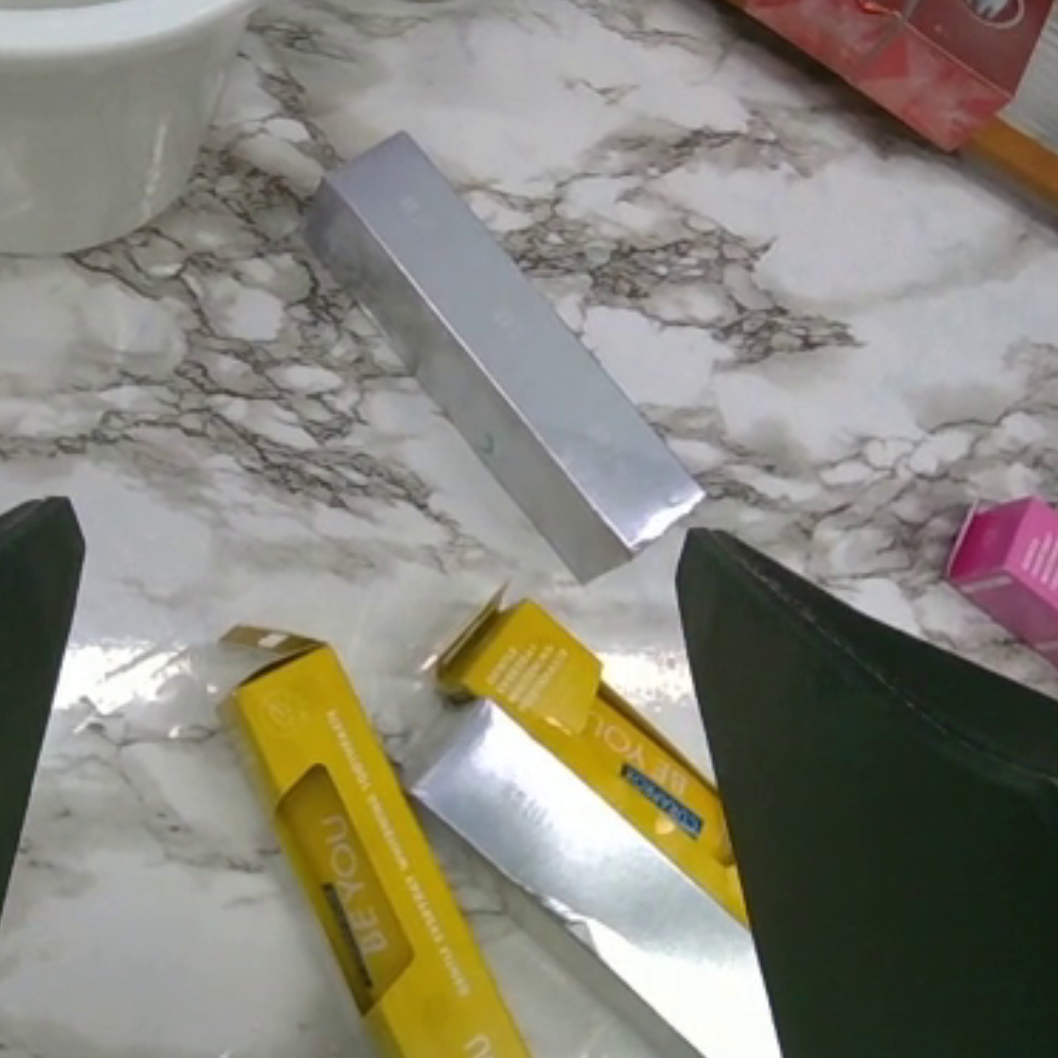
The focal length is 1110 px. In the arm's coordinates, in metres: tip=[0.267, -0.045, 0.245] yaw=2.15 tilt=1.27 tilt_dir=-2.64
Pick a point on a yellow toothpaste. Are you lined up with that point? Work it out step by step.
Yellow toothpaste: pixel (421, 982)
Where the gripper would land if lowered vertically: (223, 729)
Error right in the image ≈ 0.058 m
Error up in the image ≈ -0.070 m
Image right, in the arm's axes = (cos(yaw), sin(yaw)) = (cos(2.15), sin(2.15)) = (-0.547, 0.837)
Image up, in the arm's axes = (-sin(yaw), cos(yaw)) = (-0.837, -0.547)
Move = error right · image right + error up · image up = 0.058 · (-0.547, 0.837) + (-0.070) · (-0.837, -0.547) = (0.027, 0.087) m
Target = tip + move = (0.267, -0.045) + (0.027, 0.087) = (0.294, 0.042) m
Distance to move = √(0.027² + 0.087²) = 0.091 m
Lined up (within 0.02 m)? 0.091 ≥ 0.02, so no
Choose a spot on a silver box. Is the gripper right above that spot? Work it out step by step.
Silver box: pixel (560, 435)
Where the gripper would land if lowered vertically: (223, 729)
Error right in the image ≈ 0.104 m
Error up in the image ≈ 0.095 m
Image right, in the arm's axes = (cos(yaw), sin(yaw)) = (cos(2.15), sin(2.15)) = (-0.547, 0.837)
Image up, in the arm's axes = (-sin(yaw), cos(yaw)) = (-0.837, -0.547)
Move = error right · image right + error up · image up = 0.104 · (-0.547, 0.837) + 0.095 · (-0.837, -0.547) = (-0.136, 0.035) m
Target = tip + move = (0.267, -0.045) + (-0.136, 0.035) = (0.131, -0.010) m
Distance to move = √((-0.136)² + 0.035²) = 0.140 m
Lined up (within 0.02 m)? 0.140 ≥ 0.02, so no
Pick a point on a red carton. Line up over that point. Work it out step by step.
Red carton: pixel (951, 72)
Where the gripper would land if lowered vertically: (223, 729)
Error right in the image ≈ 0.276 m
Error up in the image ≈ 0.264 m
Image right, in the arm's axes = (cos(yaw), sin(yaw)) = (cos(2.15), sin(2.15)) = (-0.547, 0.837)
Image up, in the arm's axes = (-sin(yaw), cos(yaw)) = (-0.837, -0.547)
Move = error right · image right + error up · image up = 0.276 · (-0.547, 0.837) + 0.264 · (-0.837, -0.547) = (-0.372, 0.087) m
Target = tip + move = (0.267, -0.045) + (-0.372, 0.087) = (-0.105, 0.042) m
Distance to move = √((-0.372)² + 0.087²) = 0.382 m
Lined up before moving (within 0.02 m)? 0.382 ≥ 0.02, so no
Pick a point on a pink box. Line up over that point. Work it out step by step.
Pink box: pixel (1025, 563)
Where the gripper would land if lowered vertically: (223, 729)
Error right in the image ≈ 0.293 m
Error up in the image ≈ 0.066 m
Image right, in the arm's axes = (cos(yaw), sin(yaw)) = (cos(2.15), sin(2.15)) = (-0.547, 0.837)
Image up, in the arm's axes = (-sin(yaw), cos(yaw)) = (-0.837, -0.547)
Move = error right · image right + error up · image up = 0.293 · (-0.547, 0.837) + 0.066 · (-0.837, -0.547) = (-0.216, 0.209) m
Target = tip + move = (0.267, -0.045) + (-0.216, 0.209) = (0.051, 0.164) m
Distance to move = √((-0.216)² + 0.209²) = 0.301 m
Lined up before moving (within 0.02 m)? 0.301 ≥ 0.02, so no
